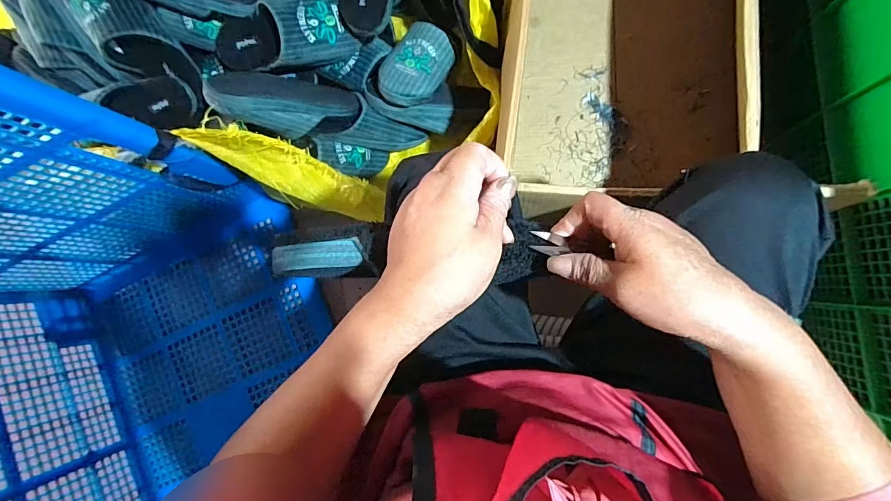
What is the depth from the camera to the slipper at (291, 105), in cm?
74.4
